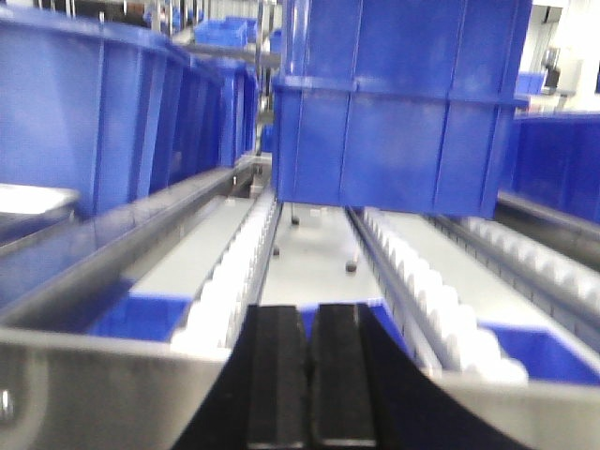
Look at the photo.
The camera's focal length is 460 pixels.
Q1. For this image, is the camera closer to the spot at column 263, row 431 or not, when compared with the spot at column 215, row 363? Answer in JSON.
A1. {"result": true}

Q2. the depth at the roller lanes at pixel column 234, row 271? In cm, please. Answer in JSON.
A2. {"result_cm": 34.2}

Q3. How far away does the spot at column 9, row 363 sit from the point where this was shot? In cm, please. Answer in JSON.
A3. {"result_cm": 17.1}

Q4. Check whether the distance from the camera to the spot at column 519, row 151 is below 200 centimetres. Answer in JSON.
A4. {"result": true}

Q5. How far away does the spot at column 461, row 367 sit from the point where this was shot? In cm, please. Answer in JSON.
A5. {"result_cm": 25.4}

Q6. Depth estimate for the spot at column 583, row 250, please. In cm, please. Answer in JSON.
A6. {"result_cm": 56.1}

Q7. What is the direct line distance between the roller lanes at pixel column 234, row 271 and the spot at column 583, row 250? In cm, please. Answer in JSON.
A7. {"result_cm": 44.6}

Q8. The spot at column 382, row 35 — depth? In cm, please. Answer in JSON.
A8. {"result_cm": 62.3}

